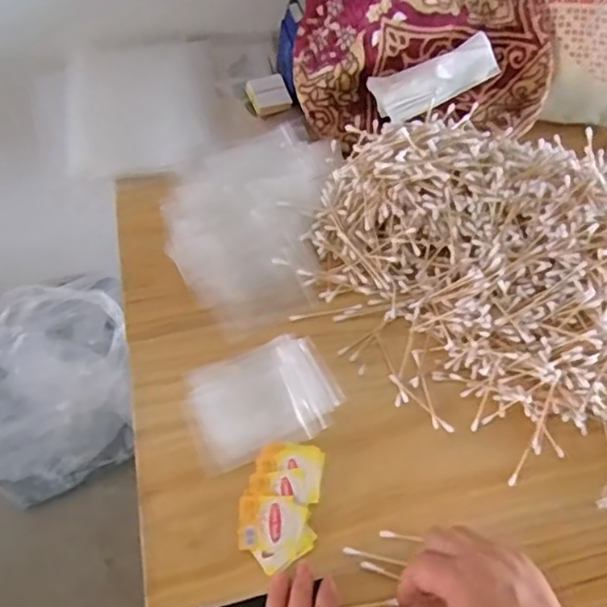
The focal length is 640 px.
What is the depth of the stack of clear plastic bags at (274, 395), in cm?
55.7
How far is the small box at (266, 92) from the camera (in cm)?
74.8
